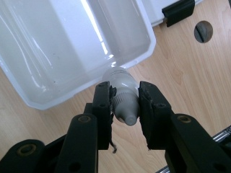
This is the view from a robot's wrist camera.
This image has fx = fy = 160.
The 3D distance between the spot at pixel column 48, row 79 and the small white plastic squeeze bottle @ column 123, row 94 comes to 239 mm.
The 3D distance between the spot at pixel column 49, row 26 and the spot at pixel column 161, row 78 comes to 250 mm.
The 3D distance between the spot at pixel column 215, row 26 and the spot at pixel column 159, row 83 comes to 187 mm.
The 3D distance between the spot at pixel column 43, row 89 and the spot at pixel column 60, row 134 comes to 98 mm.
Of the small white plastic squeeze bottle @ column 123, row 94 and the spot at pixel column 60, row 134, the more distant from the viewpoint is the spot at pixel column 60, row 134.
